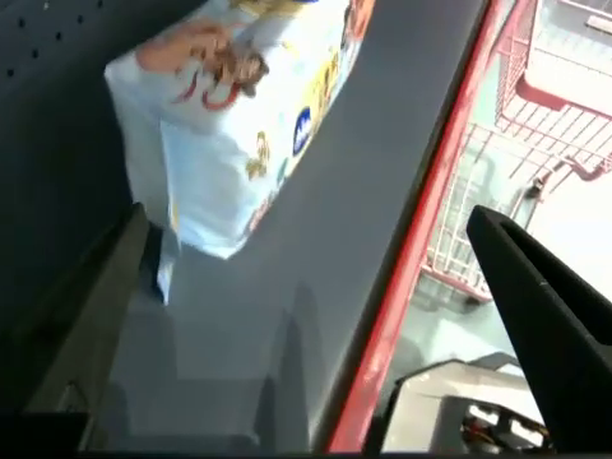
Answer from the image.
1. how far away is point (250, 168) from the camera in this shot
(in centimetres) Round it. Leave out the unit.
18
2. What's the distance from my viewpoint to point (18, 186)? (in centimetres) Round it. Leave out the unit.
26
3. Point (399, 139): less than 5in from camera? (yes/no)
No.
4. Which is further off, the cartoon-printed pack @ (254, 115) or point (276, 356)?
point (276, 356)
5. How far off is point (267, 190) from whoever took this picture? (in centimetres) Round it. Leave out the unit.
23
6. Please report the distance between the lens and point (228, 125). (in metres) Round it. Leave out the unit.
0.17
